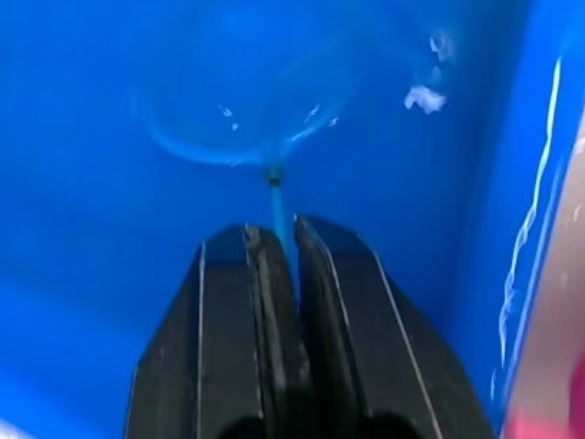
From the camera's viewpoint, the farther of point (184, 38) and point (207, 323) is point (184, 38).
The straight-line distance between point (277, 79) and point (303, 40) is 12mm.
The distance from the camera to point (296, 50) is 153mm.
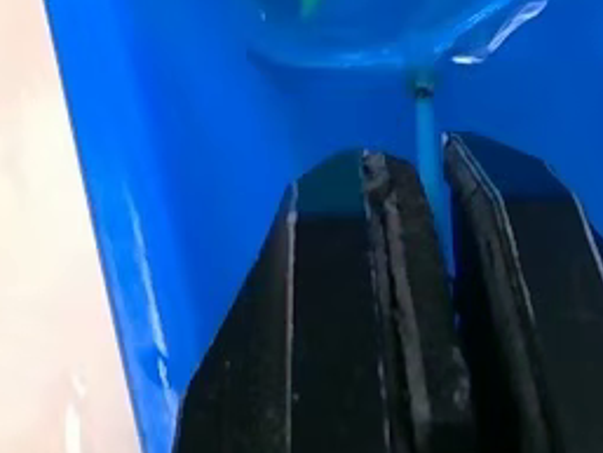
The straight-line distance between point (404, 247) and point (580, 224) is 14mm.
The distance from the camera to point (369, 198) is 77mm.
